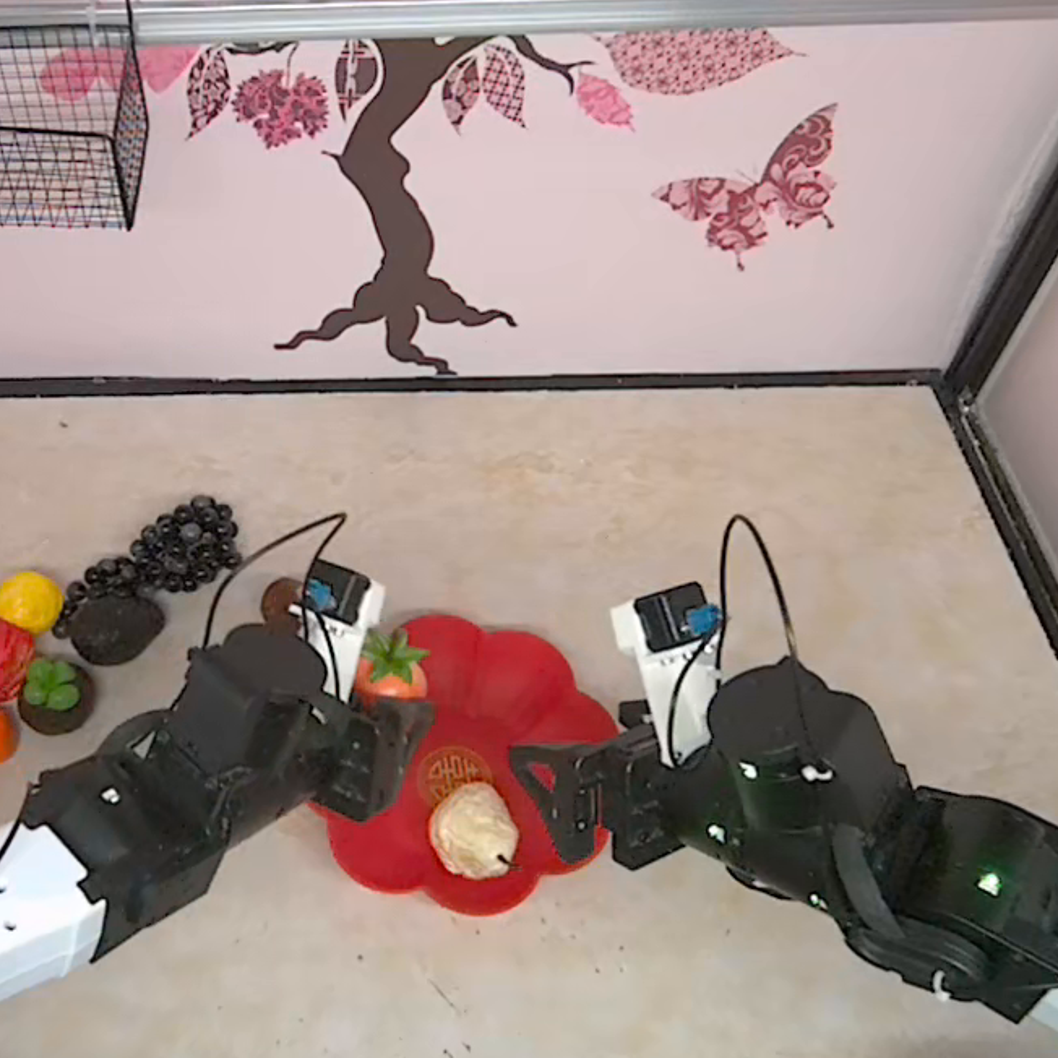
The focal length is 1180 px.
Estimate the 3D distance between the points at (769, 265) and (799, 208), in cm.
6.5
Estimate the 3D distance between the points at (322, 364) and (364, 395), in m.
0.065
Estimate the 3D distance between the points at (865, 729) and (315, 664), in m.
0.266
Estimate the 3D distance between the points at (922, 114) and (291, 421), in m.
0.659
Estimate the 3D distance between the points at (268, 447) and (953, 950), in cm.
81.8
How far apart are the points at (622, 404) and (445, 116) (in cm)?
35.8
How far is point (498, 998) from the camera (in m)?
0.847
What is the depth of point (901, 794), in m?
0.542
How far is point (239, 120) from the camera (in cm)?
105.4
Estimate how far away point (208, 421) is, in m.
1.210
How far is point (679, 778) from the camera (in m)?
0.625
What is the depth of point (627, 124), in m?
1.068
